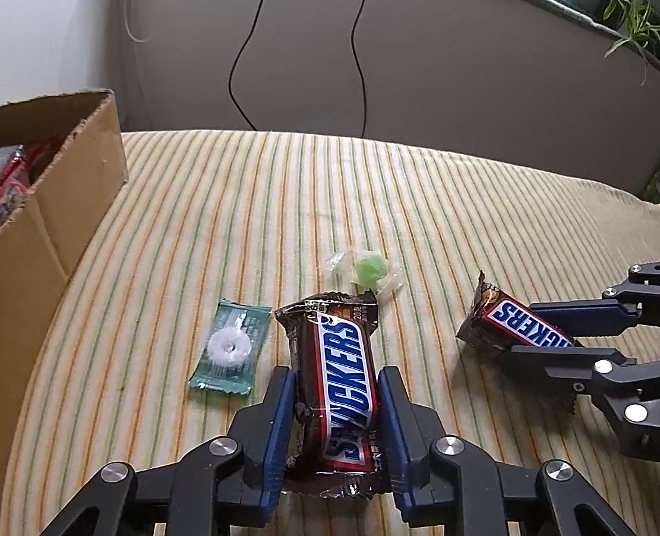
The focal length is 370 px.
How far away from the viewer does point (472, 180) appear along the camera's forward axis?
0.882 feet

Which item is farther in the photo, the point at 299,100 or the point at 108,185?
the point at 299,100

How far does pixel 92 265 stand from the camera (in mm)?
166

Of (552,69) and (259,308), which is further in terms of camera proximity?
(552,69)

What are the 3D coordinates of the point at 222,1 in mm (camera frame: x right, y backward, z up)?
(-156, -407, 385)

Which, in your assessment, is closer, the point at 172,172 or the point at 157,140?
the point at 172,172

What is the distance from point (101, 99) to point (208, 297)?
0.145 metres

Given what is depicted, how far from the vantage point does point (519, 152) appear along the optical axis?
0.625 m

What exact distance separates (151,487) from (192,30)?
1.862 feet

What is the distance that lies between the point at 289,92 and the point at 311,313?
488 millimetres

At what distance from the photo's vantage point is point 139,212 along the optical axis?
7.74 inches

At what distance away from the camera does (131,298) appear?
15.7 centimetres

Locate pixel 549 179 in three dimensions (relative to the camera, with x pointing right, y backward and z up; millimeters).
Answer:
(210, -298, 87)

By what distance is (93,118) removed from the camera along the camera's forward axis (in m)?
0.151

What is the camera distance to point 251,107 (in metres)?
0.531

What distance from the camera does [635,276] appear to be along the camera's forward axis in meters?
0.136

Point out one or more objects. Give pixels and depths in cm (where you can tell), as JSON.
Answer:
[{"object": "open cardboard box", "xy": [17, 257]}, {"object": "green-wrapped ring mint", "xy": [228, 349]}, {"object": "striped tablecloth", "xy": [255, 198], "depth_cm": 21.6}]

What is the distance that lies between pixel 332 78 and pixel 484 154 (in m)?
0.321
